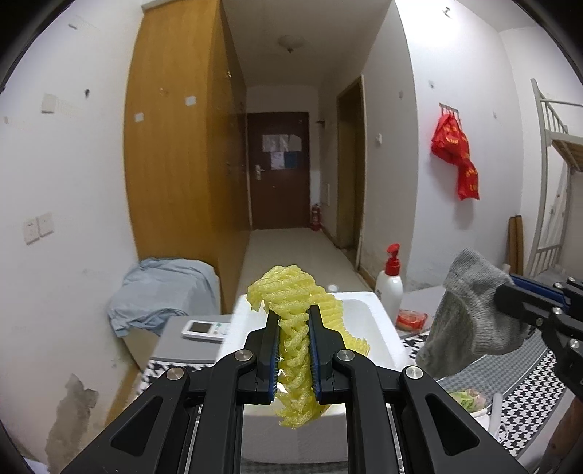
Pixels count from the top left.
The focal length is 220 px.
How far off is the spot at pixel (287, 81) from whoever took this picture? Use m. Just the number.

2.89

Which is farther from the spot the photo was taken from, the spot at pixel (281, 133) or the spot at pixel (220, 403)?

spot at pixel (281, 133)

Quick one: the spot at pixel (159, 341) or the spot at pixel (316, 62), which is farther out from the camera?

spot at pixel (316, 62)

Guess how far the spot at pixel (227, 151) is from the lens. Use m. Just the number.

1.73

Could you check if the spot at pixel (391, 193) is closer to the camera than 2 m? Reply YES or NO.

YES.

